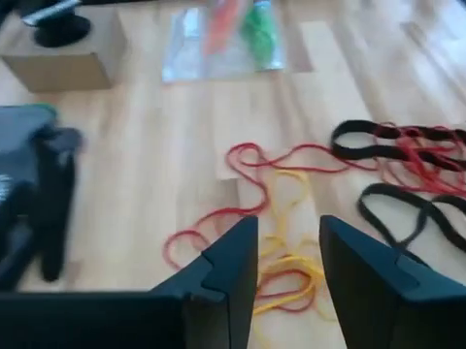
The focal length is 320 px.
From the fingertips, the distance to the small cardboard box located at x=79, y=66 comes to 372 millimetres.
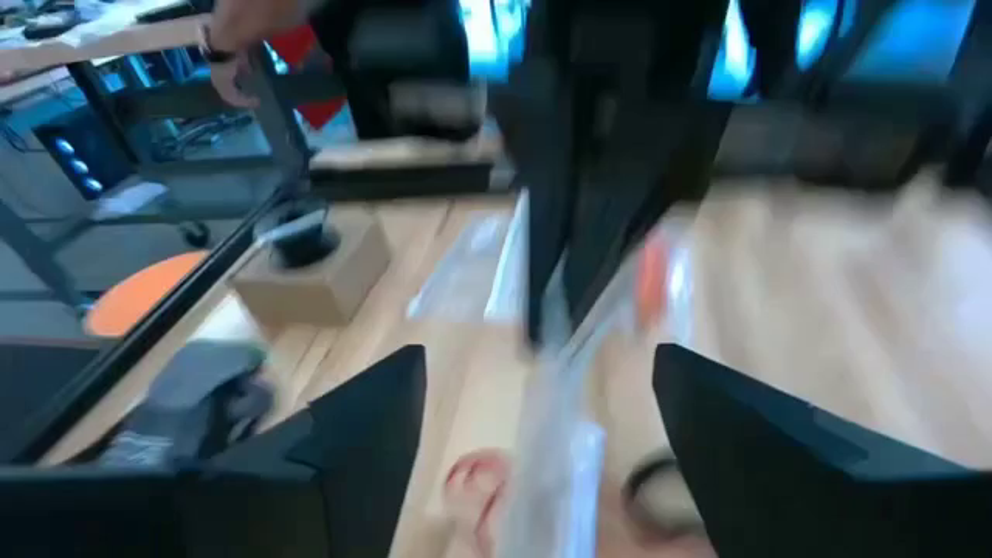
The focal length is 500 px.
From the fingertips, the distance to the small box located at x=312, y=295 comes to 361 millimetres.
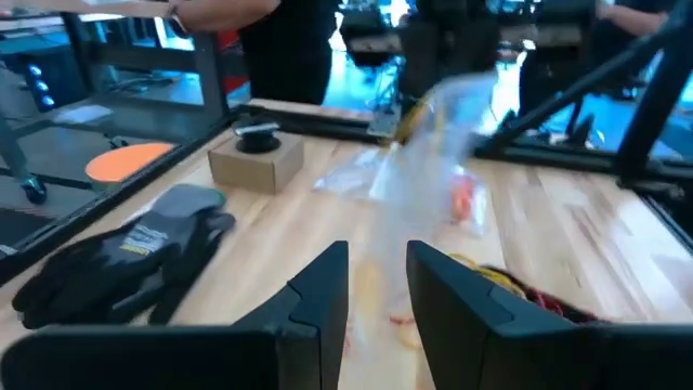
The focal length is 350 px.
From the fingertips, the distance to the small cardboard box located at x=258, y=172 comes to 411 millimetres.
